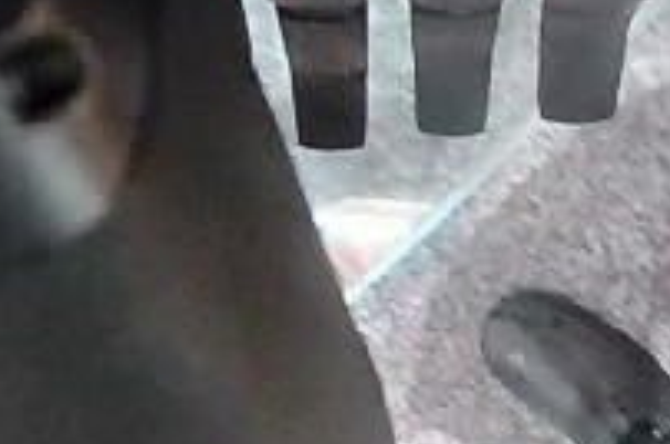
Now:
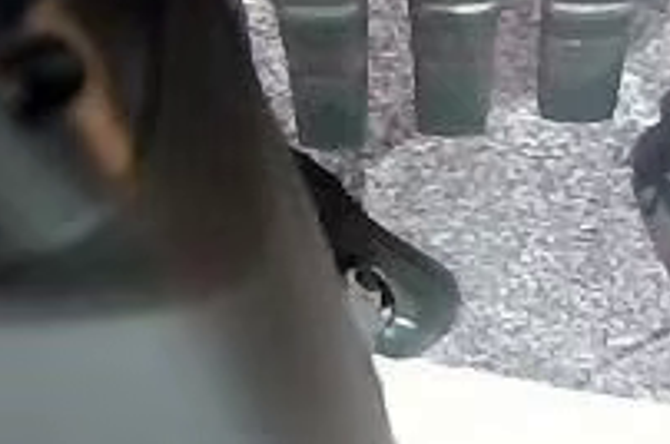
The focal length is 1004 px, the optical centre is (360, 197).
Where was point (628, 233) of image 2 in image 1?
out of view
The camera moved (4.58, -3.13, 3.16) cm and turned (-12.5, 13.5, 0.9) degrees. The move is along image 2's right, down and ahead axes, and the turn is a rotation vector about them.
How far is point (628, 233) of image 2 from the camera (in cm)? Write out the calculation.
Match in image 1: out of view, so can't triangulate
Depth ≈ 56.9 cm
